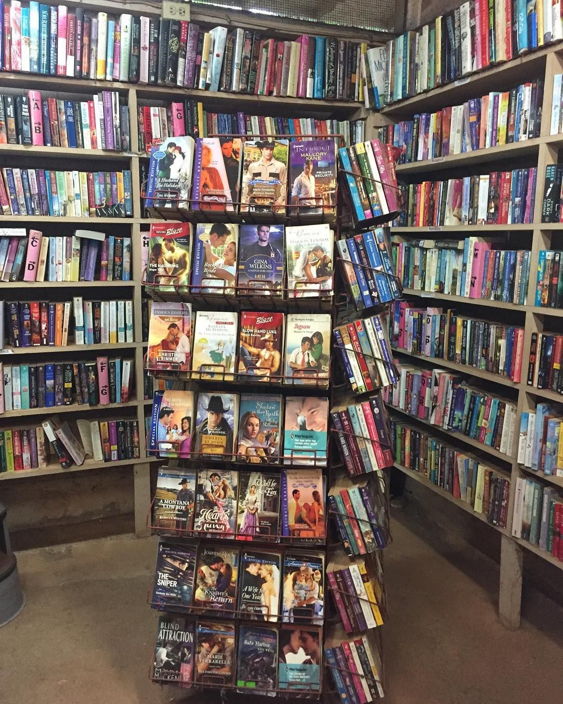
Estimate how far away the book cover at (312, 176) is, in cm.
158.1
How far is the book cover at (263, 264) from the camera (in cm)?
158.8
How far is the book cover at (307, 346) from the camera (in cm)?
157.8
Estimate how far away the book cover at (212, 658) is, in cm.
166.1
